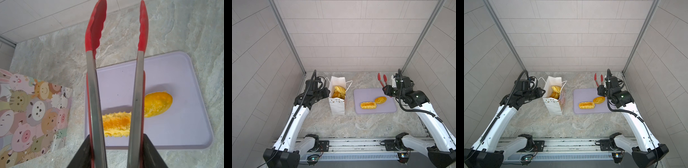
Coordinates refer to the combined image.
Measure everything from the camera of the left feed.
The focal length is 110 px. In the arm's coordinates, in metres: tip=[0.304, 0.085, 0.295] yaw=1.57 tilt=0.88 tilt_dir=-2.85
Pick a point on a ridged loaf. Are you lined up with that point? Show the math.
Ridged loaf: at (116, 123)
Spot straight below the gripper: (115, 141)
Error right in the picture: about -0.078 m
Error up in the picture: about 0.014 m
Picture right, in the arm's axes = (cos(yaw), sin(yaw)) = (cos(1.57), sin(1.57)) = (0.001, 1.000)
Picture up, in the arm's axes = (-sin(yaw), cos(yaw)) = (-1.000, 0.001)
Move = error right * picture right + error up * picture up = -0.078 * (0.001, 1.000) + 0.014 * (-1.000, 0.001) = (-0.014, -0.078) m
Target = tip + move = (0.304, 0.085) + (-0.014, -0.078) = (0.290, 0.007) m
Length of the move = sqrt((-0.014)^2 + (-0.078)^2) = 0.079 m
Lined up (within 0.02 m)? 0.079 >= 0.02, so no
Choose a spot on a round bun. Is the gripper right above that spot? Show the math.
Round bun: at (158, 104)
Spot straight below the gripper: (115, 141)
Error right in the picture: about 0.044 m
Error up in the picture: about 0.057 m
Picture right, in the arm's axes = (cos(yaw), sin(yaw)) = (cos(1.57), sin(1.57)) = (0.001, 1.000)
Picture up, in the arm's axes = (-sin(yaw), cos(yaw)) = (-1.000, 0.001)
Move = error right * picture right + error up * picture up = 0.044 * (0.001, 1.000) + 0.057 * (-1.000, 0.001) = (-0.057, 0.044) m
Target = tip + move = (0.304, 0.085) + (-0.057, 0.044) = (0.247, 0.129) m
Length of the move = sqrt((-0.057)^2 + 0.044^2) = 0.072 m
Lined up (within 0.02 m)? 0.072 >= 0.02, so no
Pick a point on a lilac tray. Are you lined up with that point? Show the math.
Lilac tray: at (177, 125)
Spot straight below the gripper: (115, 141)
Error right in the picture: about 0.091 m
Error up in the picture: about 0.008 m
Picture right, in the arm's axes = (cos(yaw), sin(yaw)) = (cos(1.57), sin(1.57)) = (0.001, 1.000)
Picture up, in the arm's axes = (-sin(yaw), cos(yaw)) = (-1.000, 0.001)
Move = error right * picture right + error up * picture up = 0.091 * (0.001, 1.000) + 0.008 * (-1.000, 0.001) = (-0.008, 0.091) m
Target = tip + move = (0.304, 0.085) + (-0.008, 0.091) = (0.296, 0.176) m
Length of the move = sqrt((-0.008)^2 + 0.091^2) = 0.091 m
Lined up (within 0.02 m)? 0.091 >= 0.02, so no
